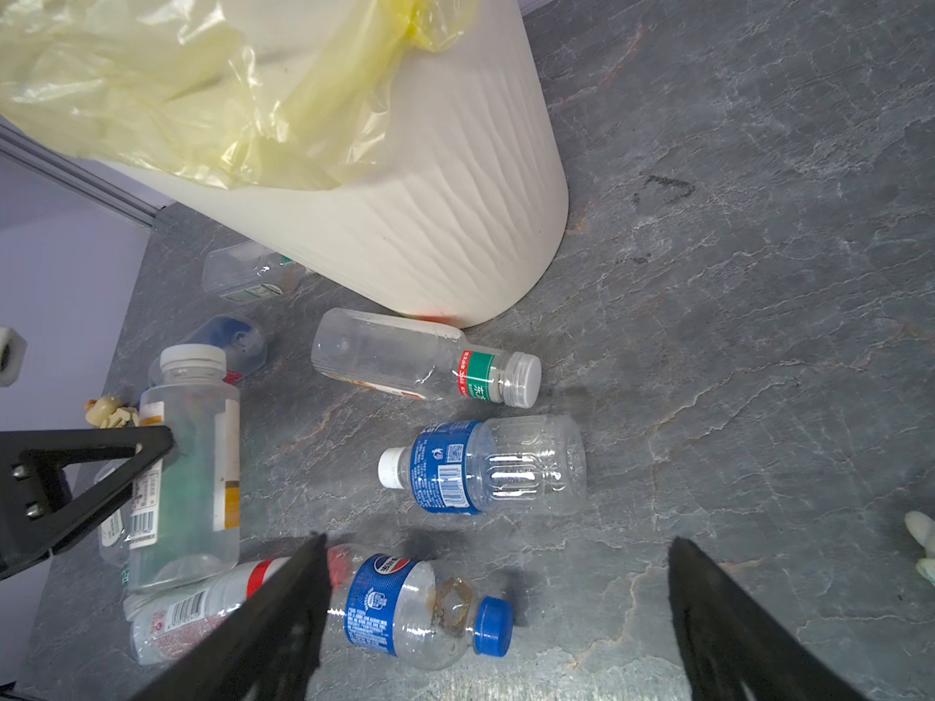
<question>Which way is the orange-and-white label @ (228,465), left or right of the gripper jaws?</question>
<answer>Left.</answer>
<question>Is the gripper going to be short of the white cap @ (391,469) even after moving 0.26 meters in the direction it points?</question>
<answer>no</answer>
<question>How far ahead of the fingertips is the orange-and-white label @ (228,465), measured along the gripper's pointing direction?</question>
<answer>Estimated 0.152 meters.</answer>
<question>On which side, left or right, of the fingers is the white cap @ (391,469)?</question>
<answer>The white cap @ (391,469)? left.</answer>
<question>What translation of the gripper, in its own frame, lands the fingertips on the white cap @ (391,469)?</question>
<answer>The hand-frame displacement from the fingertips to the white cap @ (391,469) is 0.082 meters to the left, 0.142 meters down and 0.175 meters forward.</answer>
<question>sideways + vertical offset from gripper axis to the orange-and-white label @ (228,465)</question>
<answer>Shift 0.190 meters to the left and 0.115 meters down.</answer>
